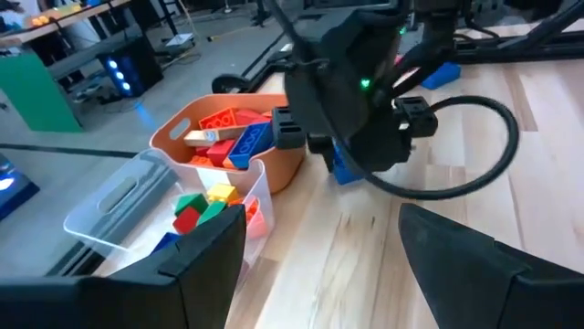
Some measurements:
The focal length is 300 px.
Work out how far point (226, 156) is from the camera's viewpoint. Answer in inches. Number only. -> 15.2
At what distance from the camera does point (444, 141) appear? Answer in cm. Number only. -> 40.7
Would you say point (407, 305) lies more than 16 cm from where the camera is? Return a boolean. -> True
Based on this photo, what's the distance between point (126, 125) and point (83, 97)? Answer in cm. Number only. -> 116.1
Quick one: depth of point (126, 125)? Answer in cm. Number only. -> 298.3
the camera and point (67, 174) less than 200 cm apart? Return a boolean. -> False
